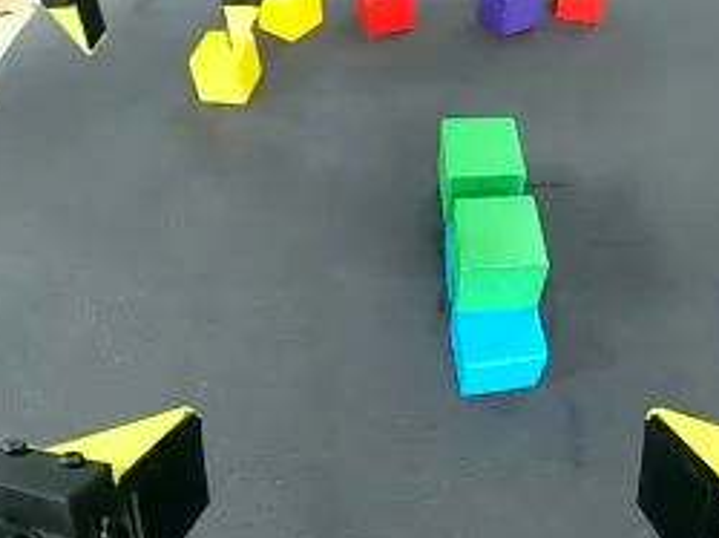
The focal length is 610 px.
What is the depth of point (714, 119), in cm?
33.2
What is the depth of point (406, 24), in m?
0.38
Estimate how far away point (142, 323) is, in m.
0.24
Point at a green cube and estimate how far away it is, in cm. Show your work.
Location: (498, 248)
Endpoints: (500, 197), (500, 309)
Apparent size = 309 − 197 = 112 px
Physical size ≈ 3.9 cm
Depth = focal length × physical size / apparent size = 610 × 3.9 / 112 = 21.2 cm
